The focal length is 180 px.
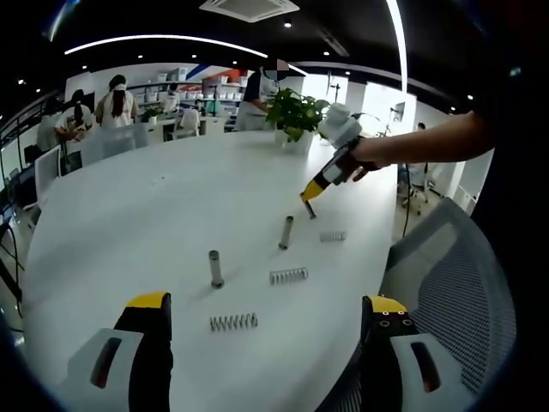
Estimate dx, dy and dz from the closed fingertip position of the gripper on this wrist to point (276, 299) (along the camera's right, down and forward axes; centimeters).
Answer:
(0.3, 5.0, 9.4)

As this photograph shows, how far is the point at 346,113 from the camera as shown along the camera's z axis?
0.260 metres

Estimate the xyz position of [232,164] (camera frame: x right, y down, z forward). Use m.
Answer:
(-0.139, -0.174, 0.620)

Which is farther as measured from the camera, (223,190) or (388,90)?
(388,90)

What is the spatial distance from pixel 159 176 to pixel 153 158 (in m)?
0.264

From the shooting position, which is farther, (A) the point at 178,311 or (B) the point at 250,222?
(B) the point at 250,222

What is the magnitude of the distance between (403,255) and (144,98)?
5.240 meters

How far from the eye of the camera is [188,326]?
0.522ft

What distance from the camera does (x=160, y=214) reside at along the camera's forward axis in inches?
12.84

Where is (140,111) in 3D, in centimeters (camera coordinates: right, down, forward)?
(-317.4, -247.7, 302.3)

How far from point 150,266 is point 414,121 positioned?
5210 mm

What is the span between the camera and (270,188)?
482 millimetres

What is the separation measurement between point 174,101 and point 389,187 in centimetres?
424.0

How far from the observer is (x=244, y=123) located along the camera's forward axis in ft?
4.955

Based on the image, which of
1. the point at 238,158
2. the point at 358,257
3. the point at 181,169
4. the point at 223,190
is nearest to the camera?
the point at 358,257

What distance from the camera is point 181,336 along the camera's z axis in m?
0.146

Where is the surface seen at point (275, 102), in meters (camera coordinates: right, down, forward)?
(0.024, -0.550, 0.783)

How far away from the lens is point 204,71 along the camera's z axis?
3.653m

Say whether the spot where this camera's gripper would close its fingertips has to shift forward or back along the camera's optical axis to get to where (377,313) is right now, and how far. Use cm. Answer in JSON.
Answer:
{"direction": "back", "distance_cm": 4.1}

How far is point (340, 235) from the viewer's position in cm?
33.7

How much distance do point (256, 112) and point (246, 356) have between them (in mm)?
1663

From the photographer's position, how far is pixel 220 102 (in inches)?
153.20

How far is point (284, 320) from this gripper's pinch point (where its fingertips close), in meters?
0.097

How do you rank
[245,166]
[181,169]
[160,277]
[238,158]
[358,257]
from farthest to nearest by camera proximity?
[238,158] > [245,166] > [181,169] > [358,257] > [160,277]

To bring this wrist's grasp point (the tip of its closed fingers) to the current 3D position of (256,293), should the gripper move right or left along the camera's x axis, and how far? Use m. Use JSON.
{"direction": "left", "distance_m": 0.023}

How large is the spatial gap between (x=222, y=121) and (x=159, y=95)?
7.738 feet

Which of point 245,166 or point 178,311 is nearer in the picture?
point 178,311
